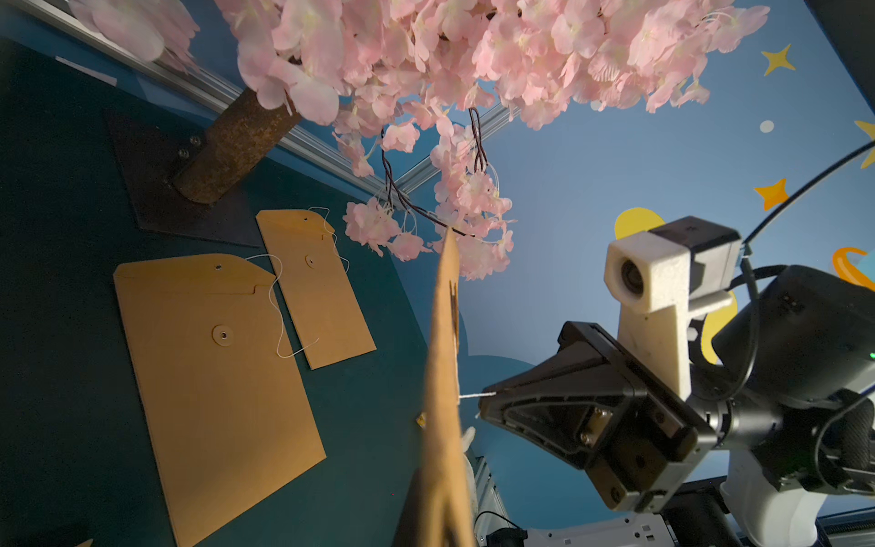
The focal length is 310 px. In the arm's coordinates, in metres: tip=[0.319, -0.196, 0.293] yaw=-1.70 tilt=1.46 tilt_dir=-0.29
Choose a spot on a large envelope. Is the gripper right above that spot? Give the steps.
Large envelope: at (229, 416)
Going straight down, the gripper lands: below the picture
Offset right in the picture ≈ 0.037 m
Offset up in the picture ≈ 0.132 m
Picture right, in the arm's axes = (cos(yaw), sin(yaw)) = (cos(-1.70), sin(-1.70)) = (-0.129, -0.992)
Picture up, in the arm's axes = (-sin(yaw), cos(yaw)) = (0.992, -0.129)
Move = offset right × picture right + offset up × picture up = 0.037 × (-0.129, -0.992) + 0.132 × (0.992, -0.129) = (0.126, -0.054) m
Target = tip + move = (0.319, -0.196) + (0.126, -0.054) = (0.445, -0.250) m
Distance to move = √(0.126² + (-0.054)²) = 0.137 m
Lined up (within 0.02 m)? 0.137 ≥ 0.02, so no
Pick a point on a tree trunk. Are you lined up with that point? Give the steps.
Tree trunk: at (247, 130)
Going straight down, the gripper lands: below the picture
Offset right in the picture ≈ -0.131 m
Offset up in the picture ≈ 0.308 m
Picture right, in the arm's axes = (cos(yaw), sin(yaw)) = (cos(-1.70), sin(-1.70)) = (-0.129, -0.992)
Picture up, in the arm's axes = (-sin(yaw), cos(yaw)) = (0.992, -0.129)
Move = offset right × picture right + offset up × picture up = -0.131 × (-0.129, -0.992) + 0.308 × (0.992, -0.129) = (0.322, 0.090) m
Target = tip + move = (0.319, -0.196) + (0.322, 0.090) = (0.641, -0.106) m
Distance to move = √(0.322² + 0.090²) = 0.334 m
Lined up (within 0.02 m)? 0.334 ≥ 0.02, so no
